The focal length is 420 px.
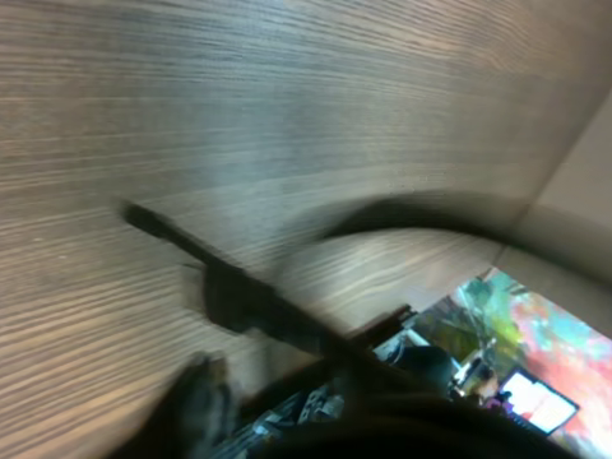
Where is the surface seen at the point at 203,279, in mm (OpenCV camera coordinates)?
(-63, 31, 251)

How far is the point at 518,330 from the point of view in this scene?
2318mm

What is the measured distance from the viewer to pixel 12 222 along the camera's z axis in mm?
150

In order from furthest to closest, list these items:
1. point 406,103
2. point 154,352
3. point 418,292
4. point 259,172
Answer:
point 418,292, point 406,103, point 154,352, point 259,172

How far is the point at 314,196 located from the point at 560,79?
0.394m

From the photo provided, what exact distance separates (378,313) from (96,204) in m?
0.428

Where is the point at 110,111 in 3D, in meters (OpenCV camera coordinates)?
(-0.074, -0.045, 0.153)

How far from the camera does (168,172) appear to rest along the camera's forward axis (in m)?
0.188

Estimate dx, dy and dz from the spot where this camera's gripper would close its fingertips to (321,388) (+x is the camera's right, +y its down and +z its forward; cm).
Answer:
(2.4, 14.7, 37.7)

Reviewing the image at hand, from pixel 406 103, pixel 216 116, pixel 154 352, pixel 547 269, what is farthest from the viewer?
pixel 547 269

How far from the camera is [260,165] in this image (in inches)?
8.99

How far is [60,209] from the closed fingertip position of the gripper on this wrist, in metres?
0.122

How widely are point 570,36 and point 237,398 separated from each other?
49.7cm

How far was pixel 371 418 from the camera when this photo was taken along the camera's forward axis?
69 millimetres

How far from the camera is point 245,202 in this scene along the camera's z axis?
0.237m

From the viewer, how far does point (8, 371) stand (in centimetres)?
18.8

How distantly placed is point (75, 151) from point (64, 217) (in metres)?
0.030

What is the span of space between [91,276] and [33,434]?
114mm

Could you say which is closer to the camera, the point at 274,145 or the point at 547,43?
the point at 274,145

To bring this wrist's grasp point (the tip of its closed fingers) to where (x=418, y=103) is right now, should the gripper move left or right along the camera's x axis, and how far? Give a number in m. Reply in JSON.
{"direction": "right", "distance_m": 0.088}

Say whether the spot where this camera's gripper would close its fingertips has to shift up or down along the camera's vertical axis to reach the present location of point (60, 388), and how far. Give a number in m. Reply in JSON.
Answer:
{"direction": "down", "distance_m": 0.053}

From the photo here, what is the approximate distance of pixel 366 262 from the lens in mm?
414

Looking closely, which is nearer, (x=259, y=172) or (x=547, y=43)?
(x=259, y=172)

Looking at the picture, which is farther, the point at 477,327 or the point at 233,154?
the point at 477,327

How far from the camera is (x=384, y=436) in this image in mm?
63

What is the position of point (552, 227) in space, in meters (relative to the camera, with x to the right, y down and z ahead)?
(0.478, -0.004, 0.824)

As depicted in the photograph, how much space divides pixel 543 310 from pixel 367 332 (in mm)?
2059
